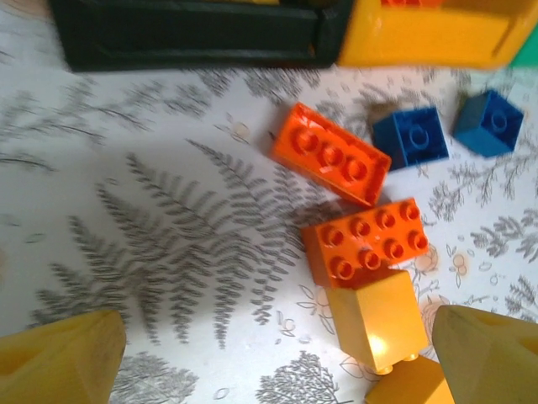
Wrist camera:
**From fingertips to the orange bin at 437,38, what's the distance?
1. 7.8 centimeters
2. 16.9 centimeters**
2

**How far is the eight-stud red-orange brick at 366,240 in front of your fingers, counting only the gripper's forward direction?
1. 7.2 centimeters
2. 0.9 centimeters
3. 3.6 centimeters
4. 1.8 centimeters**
1

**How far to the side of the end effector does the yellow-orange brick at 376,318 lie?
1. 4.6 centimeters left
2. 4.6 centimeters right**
2

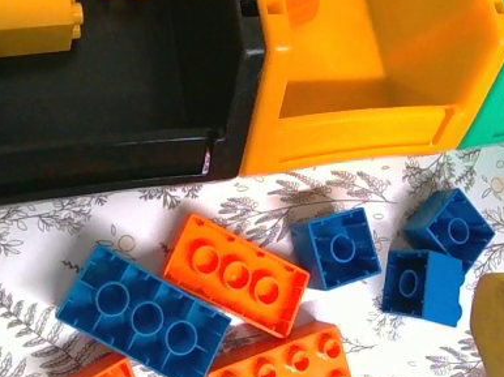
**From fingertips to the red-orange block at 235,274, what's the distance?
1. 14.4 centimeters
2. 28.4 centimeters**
1

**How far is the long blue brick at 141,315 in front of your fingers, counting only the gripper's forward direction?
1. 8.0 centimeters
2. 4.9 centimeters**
1

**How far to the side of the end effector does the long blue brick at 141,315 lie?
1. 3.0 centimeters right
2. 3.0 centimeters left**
2

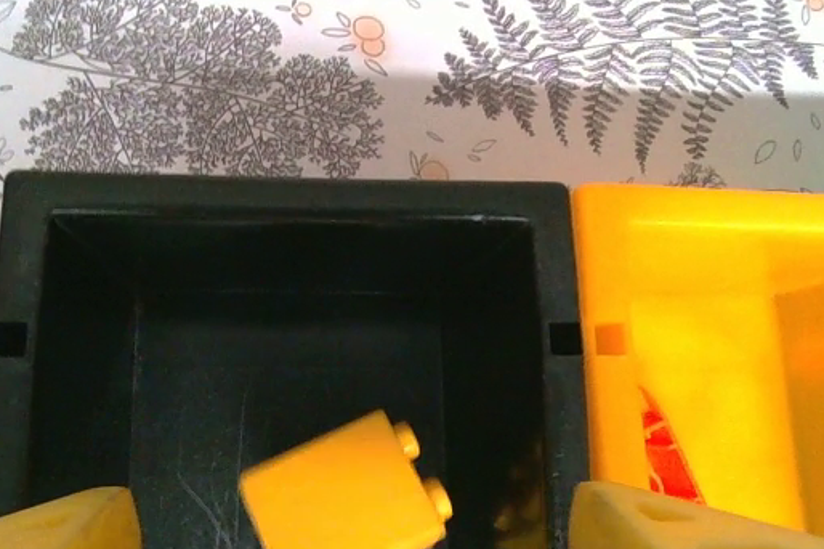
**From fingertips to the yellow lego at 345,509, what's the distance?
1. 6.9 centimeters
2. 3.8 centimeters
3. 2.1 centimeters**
1

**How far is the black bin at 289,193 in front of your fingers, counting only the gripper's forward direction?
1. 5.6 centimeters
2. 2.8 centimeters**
1

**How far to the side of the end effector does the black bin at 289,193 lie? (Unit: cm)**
1.3 centimeters left.

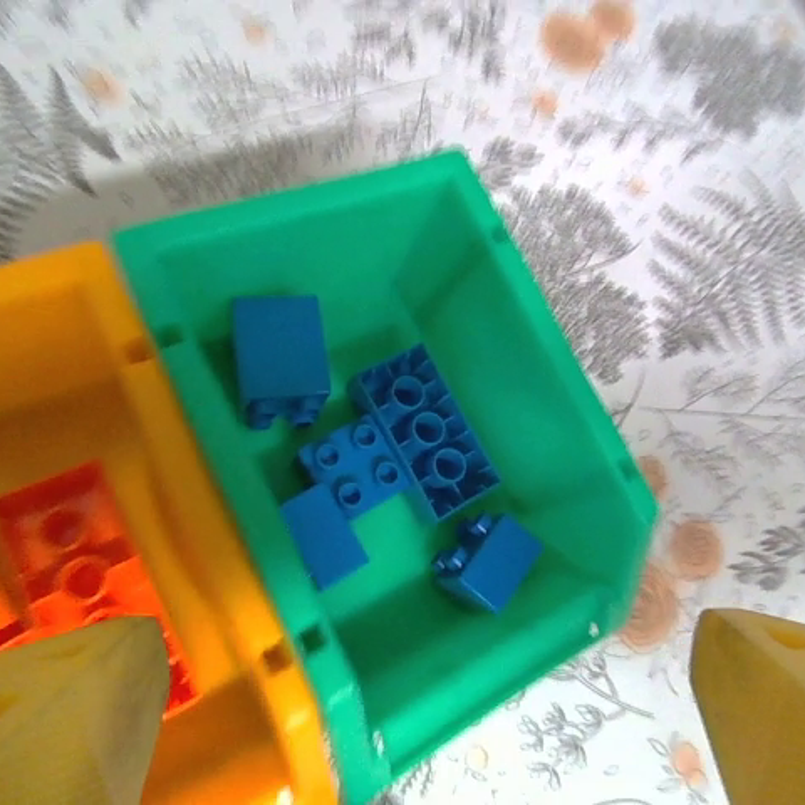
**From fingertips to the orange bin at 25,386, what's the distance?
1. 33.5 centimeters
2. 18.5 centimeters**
2

